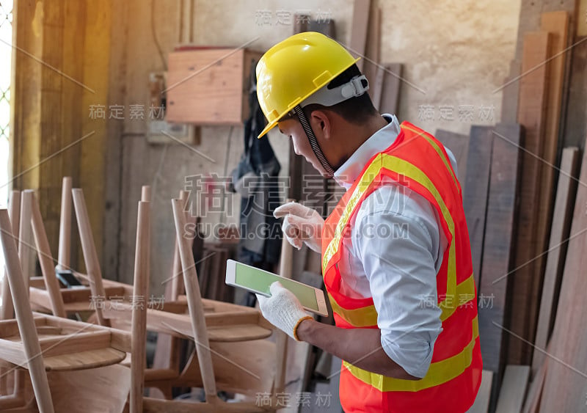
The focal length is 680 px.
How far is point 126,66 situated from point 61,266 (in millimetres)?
2268

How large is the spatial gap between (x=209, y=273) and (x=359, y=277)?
9.24ft

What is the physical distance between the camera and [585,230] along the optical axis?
2943mm

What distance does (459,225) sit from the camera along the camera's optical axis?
164cm

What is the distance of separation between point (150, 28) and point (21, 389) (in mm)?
3103

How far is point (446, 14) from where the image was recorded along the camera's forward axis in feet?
11.9

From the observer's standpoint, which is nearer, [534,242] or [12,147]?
[534,242]

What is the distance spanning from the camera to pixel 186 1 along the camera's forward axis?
475cm

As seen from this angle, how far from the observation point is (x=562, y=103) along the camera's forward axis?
3232 millimetres

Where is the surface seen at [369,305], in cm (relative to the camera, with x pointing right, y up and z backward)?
(18, -24, -163)

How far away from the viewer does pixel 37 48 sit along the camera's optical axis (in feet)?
15.1

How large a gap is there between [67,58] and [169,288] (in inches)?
82.2

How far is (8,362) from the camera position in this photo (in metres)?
2.36

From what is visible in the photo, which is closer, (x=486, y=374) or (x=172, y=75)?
(x=486, y=374)

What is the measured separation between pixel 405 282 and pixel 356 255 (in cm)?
19

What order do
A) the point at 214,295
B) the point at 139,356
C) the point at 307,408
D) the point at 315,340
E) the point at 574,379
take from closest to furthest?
the point at 315,340, the point at 139,356, the point at 574,379, the point at 307,408, the point at 214,295

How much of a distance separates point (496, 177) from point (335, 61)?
1.82 meters

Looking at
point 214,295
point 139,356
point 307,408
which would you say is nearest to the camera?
point 139,356

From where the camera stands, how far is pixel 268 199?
411 centimetres

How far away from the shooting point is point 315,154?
1706mm

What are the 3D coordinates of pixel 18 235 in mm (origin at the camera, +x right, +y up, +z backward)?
(-1132, -118, -2789)

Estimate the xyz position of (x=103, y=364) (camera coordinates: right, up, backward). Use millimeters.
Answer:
(-629, -525, -2244)
